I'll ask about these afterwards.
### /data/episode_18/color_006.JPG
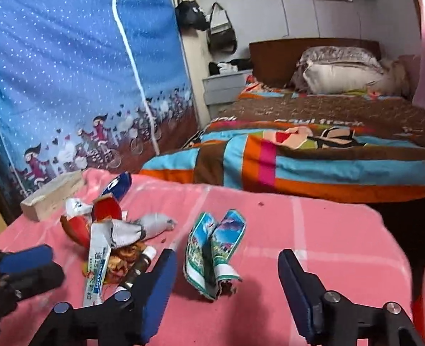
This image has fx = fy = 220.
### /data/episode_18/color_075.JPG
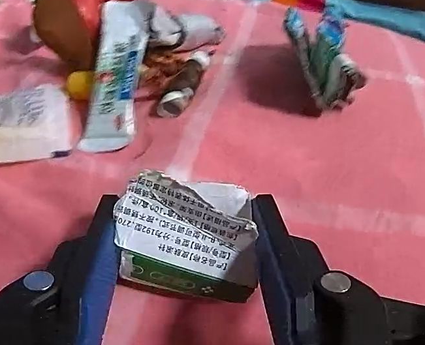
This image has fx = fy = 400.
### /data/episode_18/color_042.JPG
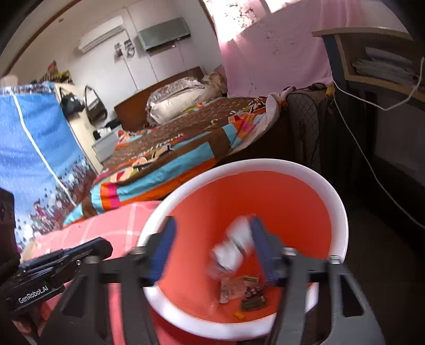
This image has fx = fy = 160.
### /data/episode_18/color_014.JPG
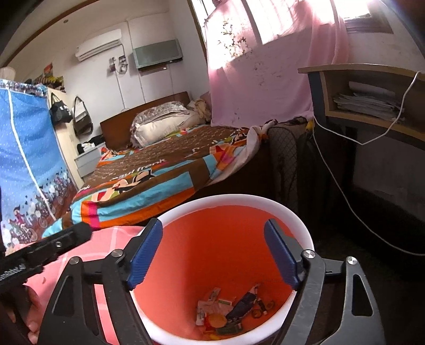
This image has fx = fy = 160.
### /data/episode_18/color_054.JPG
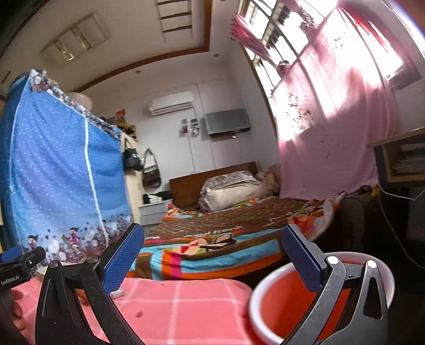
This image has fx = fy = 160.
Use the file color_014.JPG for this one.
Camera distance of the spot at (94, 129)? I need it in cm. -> 194.9
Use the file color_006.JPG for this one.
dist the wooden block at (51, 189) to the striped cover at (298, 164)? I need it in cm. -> 50.3
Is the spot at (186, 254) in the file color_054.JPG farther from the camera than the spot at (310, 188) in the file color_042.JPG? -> Yes.
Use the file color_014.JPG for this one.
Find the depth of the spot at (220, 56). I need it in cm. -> 121.5
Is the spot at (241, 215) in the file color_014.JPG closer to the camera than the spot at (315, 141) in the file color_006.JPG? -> Yes.
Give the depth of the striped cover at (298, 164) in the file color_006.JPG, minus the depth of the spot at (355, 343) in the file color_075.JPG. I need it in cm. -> 40.8
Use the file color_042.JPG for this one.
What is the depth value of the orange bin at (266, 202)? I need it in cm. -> 28.3
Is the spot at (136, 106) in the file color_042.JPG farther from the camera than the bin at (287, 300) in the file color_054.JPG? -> Yes.
